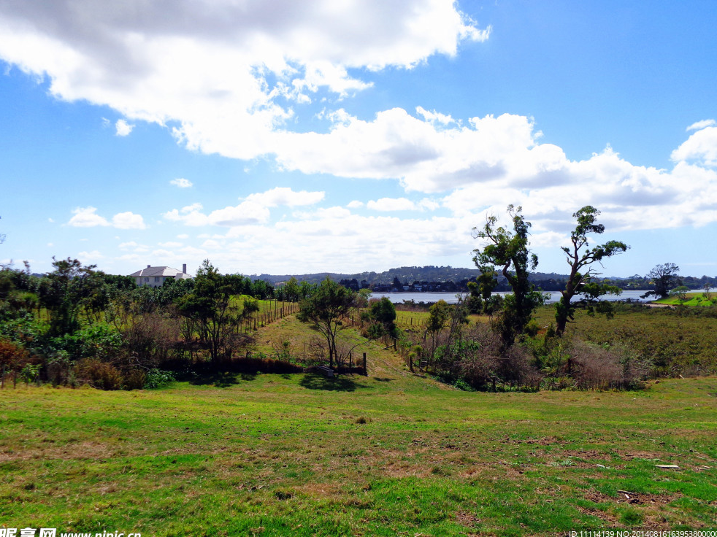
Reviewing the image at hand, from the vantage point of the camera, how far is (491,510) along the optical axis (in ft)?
24.2

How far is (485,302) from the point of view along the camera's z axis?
130ft

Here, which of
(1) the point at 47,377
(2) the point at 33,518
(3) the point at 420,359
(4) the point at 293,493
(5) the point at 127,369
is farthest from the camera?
(3) the point at 420,359

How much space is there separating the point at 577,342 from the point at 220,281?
29.4m

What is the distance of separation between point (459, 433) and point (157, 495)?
993cm

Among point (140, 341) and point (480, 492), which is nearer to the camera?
point (480, 492)

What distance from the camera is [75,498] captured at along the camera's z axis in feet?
23.8

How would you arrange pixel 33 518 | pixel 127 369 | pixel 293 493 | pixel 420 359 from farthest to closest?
pixel 420 359 → pixel 127 369 → pixel 293 493 → pixel 33 518

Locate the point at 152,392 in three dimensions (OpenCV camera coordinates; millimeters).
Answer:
(-11095, 6754, 21094)

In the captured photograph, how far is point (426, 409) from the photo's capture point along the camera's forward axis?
19346 mm

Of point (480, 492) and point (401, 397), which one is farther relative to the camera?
point (401, 397)

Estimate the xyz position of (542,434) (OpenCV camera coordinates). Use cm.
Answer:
(655, 593, 1381)

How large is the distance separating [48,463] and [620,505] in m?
12.2

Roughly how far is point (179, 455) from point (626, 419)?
1807cm

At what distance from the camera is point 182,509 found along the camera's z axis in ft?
23.2

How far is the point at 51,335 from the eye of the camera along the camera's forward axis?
2422 cm

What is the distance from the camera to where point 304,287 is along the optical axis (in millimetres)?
32558

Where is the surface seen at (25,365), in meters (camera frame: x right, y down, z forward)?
(-16.92, 4.95, 19.91)

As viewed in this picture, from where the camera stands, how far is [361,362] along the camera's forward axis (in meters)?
32.2

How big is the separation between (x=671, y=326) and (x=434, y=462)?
63.2m

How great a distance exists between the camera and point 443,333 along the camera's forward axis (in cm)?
3672

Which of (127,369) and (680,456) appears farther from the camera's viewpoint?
(127,369)

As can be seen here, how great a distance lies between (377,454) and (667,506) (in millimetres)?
6460
